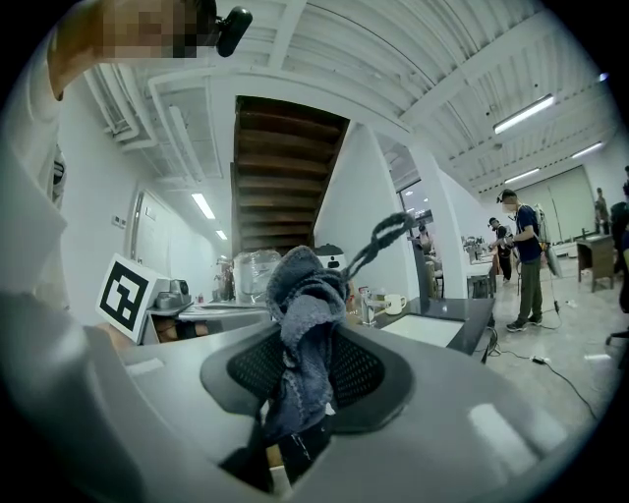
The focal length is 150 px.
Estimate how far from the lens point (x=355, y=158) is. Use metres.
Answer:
1.59
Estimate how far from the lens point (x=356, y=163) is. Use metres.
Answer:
1.59
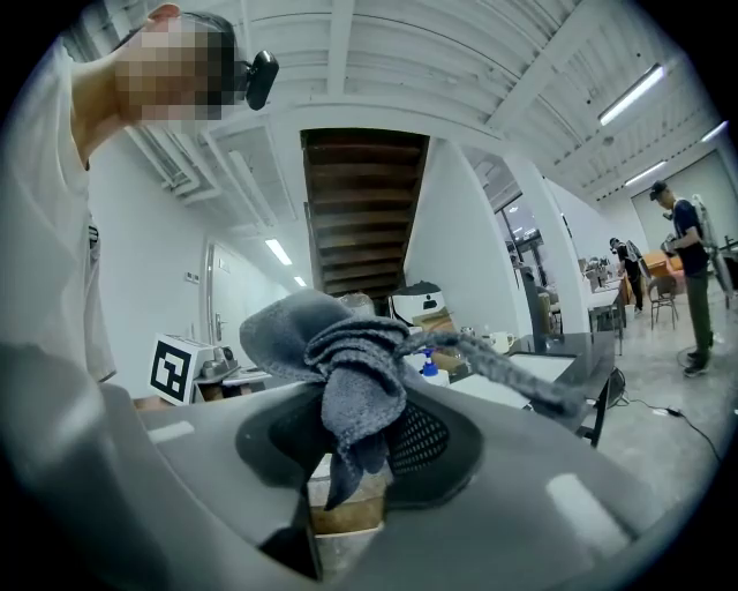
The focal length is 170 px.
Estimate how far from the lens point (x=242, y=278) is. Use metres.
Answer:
2.48
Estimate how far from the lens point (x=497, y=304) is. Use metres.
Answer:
1.19
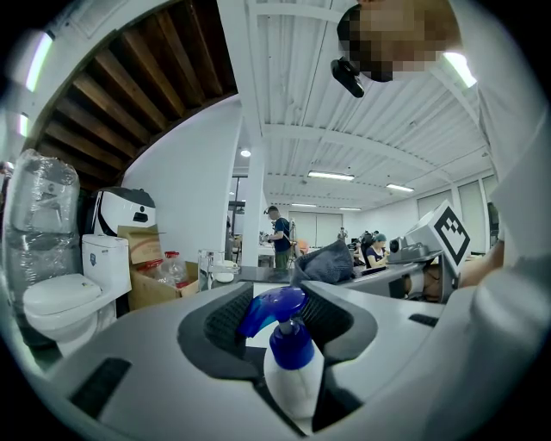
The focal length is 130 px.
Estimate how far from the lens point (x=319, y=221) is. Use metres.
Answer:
4.68
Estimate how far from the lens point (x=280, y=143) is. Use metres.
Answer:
2.39
